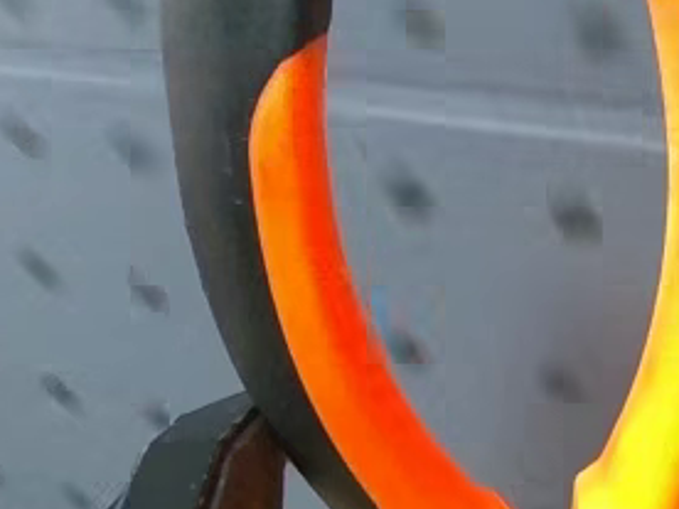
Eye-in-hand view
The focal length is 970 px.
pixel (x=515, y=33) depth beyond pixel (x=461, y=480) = 2.8 centimeters.
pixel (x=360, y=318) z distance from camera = 8.0 centimeters.
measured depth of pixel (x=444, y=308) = 13.1 centimeters.
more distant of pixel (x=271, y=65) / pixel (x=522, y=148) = Pixel (x=522, y=148).
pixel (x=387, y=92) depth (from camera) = 12.7 centimeters.
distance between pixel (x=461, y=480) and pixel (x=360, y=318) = 2.0 centimeters.
